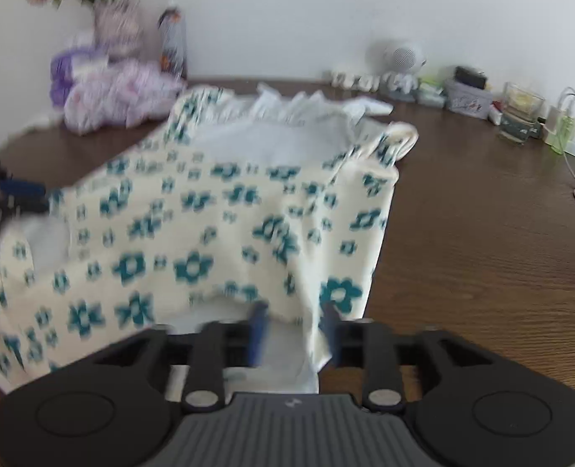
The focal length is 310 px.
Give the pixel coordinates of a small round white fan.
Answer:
(398,56)

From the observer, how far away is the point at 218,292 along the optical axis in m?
0.207

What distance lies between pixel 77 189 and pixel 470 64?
783mm

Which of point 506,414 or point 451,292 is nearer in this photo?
point 506,414

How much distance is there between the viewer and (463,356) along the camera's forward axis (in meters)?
0.070

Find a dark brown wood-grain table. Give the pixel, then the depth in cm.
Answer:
(483, 242), 25.7 cm

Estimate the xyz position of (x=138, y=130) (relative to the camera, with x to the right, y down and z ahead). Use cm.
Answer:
(-23.5, -16.2, 43.5)

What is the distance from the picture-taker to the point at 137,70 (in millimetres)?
465

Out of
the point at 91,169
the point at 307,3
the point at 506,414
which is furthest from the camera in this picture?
the point at 307,3

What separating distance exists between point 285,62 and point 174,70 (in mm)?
267

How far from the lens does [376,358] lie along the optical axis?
75 millimetres

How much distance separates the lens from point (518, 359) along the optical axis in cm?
16.4

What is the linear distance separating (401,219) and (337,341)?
0.209 metres

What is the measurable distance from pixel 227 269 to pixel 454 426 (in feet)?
0.640

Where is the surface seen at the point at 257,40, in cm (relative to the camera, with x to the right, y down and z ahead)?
(-7.3, -44.9, 62.9)

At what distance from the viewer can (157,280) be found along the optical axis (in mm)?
212

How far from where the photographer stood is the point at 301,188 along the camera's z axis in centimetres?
29.6

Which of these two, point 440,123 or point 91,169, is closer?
point 91,169

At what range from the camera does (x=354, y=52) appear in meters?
0.608
